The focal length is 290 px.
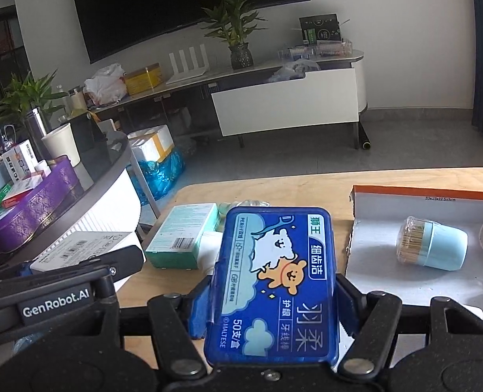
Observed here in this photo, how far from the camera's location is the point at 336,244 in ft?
1.077

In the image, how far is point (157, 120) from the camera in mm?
1478

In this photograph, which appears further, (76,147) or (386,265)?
(76,147)

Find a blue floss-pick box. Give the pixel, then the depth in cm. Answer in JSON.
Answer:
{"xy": [274, 273], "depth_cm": 11.7}

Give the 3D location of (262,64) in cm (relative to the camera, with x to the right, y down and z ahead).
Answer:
(8.7, -62.2, 129.0)

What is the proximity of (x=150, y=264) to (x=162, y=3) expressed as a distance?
151.1cm

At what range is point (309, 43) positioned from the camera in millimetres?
1297

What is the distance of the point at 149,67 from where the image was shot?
4.869 feet

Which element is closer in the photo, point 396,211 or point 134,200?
point 396,211

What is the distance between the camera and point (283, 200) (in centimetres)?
43.0

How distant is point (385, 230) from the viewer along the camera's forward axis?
0.318 metres

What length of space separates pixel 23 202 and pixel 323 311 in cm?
51.1

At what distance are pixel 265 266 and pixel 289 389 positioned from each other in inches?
2.85

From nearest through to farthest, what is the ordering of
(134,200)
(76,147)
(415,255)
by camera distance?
1. (415,255)
2. (76,147)
3. (134,200)

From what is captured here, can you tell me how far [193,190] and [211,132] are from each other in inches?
38.58

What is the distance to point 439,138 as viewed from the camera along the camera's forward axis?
1211mm

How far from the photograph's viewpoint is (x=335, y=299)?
108 mm

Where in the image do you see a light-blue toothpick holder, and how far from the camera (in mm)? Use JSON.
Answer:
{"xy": [432, 246], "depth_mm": 234}

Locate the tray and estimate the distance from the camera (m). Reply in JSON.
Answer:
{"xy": [382, 262], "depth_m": 0.283}

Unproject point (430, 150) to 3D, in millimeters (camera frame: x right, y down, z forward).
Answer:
(864, -225, 1151)
